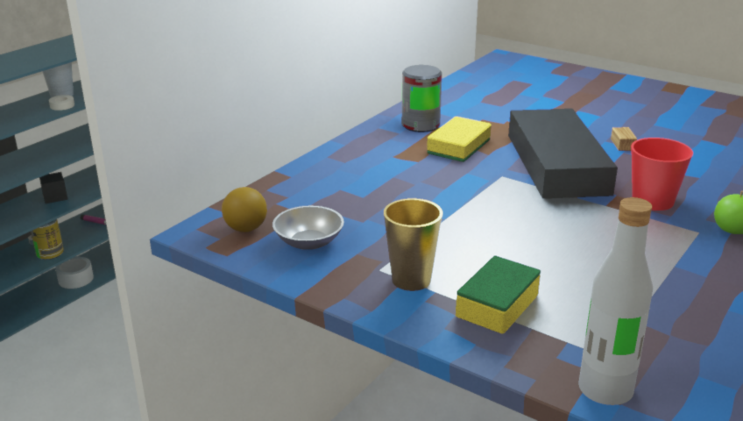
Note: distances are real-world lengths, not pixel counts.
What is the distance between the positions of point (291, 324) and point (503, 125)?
58.7 cm

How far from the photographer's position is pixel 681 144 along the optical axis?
1.302 meters

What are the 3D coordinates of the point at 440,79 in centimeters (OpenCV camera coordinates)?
(12.7, -24.1, 154.0)

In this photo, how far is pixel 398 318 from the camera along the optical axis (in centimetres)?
105.3

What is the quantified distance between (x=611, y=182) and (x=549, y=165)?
0.103 metres

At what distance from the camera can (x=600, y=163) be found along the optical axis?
132.8 cm

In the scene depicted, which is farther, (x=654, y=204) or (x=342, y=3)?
(x=342, y=3)

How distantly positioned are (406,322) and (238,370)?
66.3 cm

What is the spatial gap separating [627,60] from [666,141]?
3.121m

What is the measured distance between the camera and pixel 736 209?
120.2cm

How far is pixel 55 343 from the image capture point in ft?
7.344

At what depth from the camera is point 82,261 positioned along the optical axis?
251.1 cm

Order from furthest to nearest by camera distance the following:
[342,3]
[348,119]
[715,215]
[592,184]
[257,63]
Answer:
[348,119], [342,3], [257,63], [592,184], [715,215]

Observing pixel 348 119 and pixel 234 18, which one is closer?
pixel 234 18

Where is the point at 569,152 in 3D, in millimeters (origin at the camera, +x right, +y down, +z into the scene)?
(322, -95, 1366)

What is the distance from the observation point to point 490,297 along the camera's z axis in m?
1.023

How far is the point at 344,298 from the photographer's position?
3.584ft
